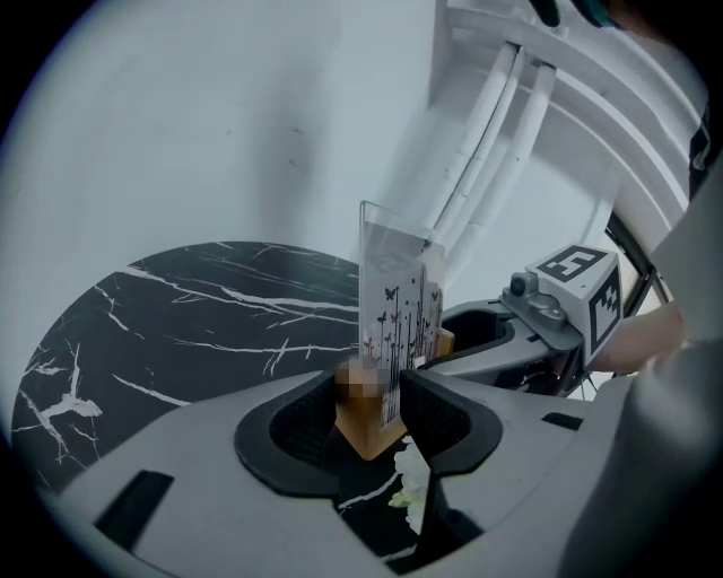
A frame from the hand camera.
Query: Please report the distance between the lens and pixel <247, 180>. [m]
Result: 0.286 metres, roughly.
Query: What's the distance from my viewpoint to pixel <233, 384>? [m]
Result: 0.128 metres from the camera.
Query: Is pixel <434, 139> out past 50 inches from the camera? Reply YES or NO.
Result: NO
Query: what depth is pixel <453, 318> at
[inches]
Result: Its depth is about 6.5 inches.
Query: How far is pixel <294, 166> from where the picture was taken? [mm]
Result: Somewhere near 355 millimetres.
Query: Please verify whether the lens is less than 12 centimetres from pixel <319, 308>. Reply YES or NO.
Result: NO
